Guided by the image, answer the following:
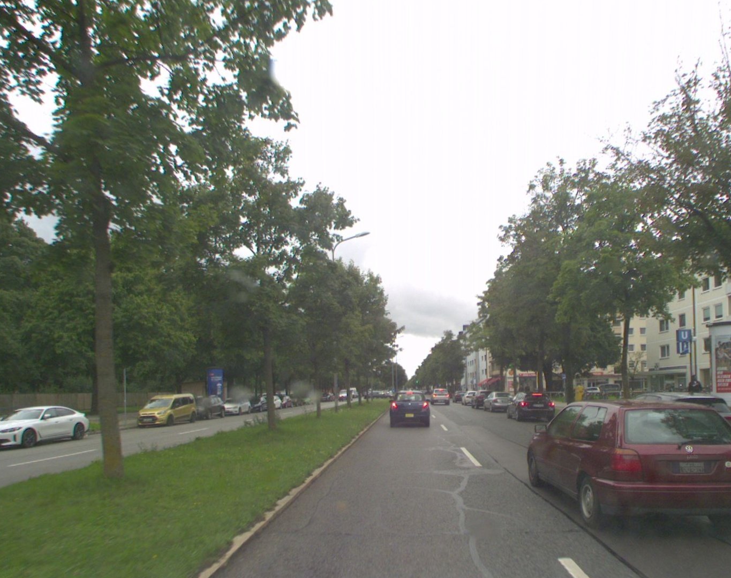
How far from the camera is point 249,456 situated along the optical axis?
1022 cm

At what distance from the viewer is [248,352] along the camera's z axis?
1704 cm

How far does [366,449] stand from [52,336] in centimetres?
2972

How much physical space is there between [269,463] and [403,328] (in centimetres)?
2607

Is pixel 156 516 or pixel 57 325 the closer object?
pixel 156 516

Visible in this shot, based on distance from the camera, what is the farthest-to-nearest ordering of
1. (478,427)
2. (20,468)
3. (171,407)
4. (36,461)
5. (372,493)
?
(171,407) > (478,427) > (36,461) > (20,468) > (372,493)

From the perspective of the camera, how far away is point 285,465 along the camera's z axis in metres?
8.73

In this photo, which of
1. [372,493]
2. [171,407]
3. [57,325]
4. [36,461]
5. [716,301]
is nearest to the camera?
[372,493]

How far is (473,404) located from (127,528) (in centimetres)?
3987

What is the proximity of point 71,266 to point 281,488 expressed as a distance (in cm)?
452

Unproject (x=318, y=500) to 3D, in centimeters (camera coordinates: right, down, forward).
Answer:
(-65, 287, 685)

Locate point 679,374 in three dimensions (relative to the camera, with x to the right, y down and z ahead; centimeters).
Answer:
(3351, 881, 5271)

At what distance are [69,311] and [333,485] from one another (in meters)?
43.5

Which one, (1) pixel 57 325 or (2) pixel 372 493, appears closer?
(2) pixel 372 493

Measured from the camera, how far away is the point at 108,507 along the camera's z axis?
5.77 m

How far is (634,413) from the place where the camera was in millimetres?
4735

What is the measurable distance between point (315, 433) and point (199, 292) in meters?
5.26

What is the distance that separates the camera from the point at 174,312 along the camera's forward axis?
136 ft

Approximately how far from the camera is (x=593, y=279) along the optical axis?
787 inches

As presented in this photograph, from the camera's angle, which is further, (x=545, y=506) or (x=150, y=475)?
(x=150, y=475)

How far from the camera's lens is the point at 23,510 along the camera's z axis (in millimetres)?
5768

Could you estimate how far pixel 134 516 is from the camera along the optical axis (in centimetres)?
562

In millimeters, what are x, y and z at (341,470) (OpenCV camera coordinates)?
(-458, 3357, 9415)
